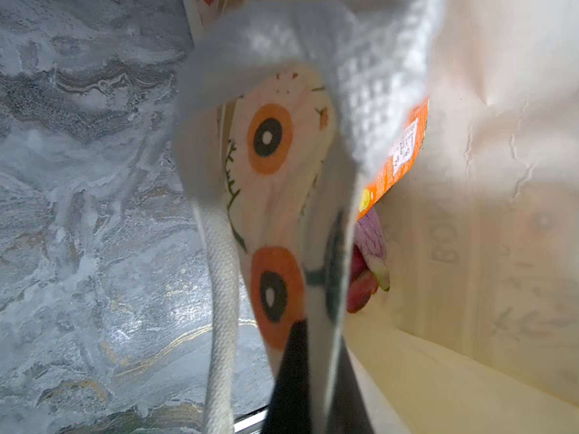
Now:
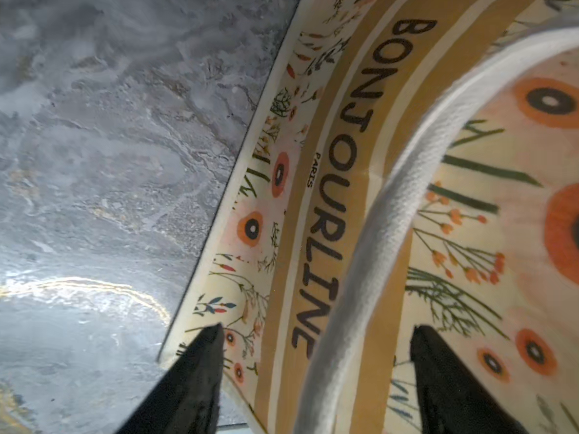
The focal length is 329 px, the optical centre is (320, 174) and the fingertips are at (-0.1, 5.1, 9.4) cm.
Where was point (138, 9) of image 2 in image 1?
[99, 168]
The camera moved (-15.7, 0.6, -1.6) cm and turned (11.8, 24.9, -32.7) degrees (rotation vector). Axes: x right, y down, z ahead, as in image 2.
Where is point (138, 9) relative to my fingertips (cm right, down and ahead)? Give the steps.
Match in image 1: (99, 168)
Lens distortion: small
Corrected for the turn = (99, 168) rotated by (-11.8, -24.9, 32.7) degrees = (-148, 15)
Shift in x = -148 - 138 = -286 px
Pixels from centre = -148 - 320 = -468 px
Depth = (focal length × move right - pixels from centre × move ahead) / shift = (329 × (-15.7) - (-468) × (-1.6)) / (-286) = (-5165.3 - 748.8) / (-286) = -5914.1 / (-286) = 20.7 cm
Right of the camera ≈ -11.4 cm
Down from the camera ≈ -9.7 cm
From the fingertips = (right, down, depth) - fingertips = (-11.4, -9.7, 20.7) - (-0.1, 5.1, 9.4) = (-11.3, -14.8, 11.3) cm
If I closed now, would that point be between the fingertips? no
